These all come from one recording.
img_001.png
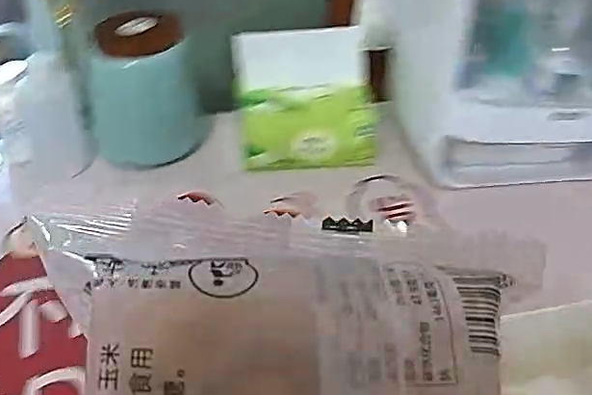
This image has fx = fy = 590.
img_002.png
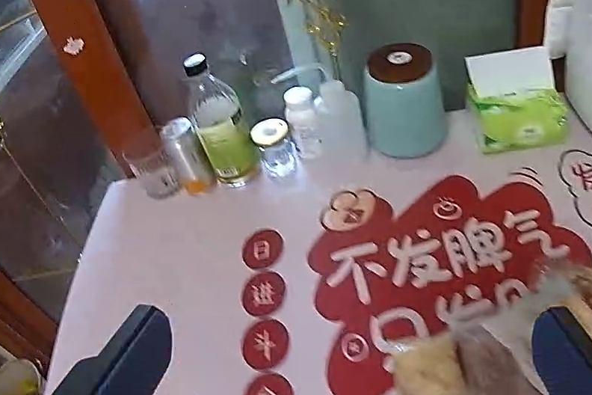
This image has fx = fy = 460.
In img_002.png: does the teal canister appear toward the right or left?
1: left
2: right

2

